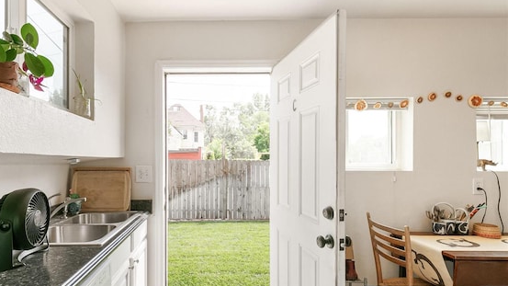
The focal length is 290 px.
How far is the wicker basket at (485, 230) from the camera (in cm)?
212.7
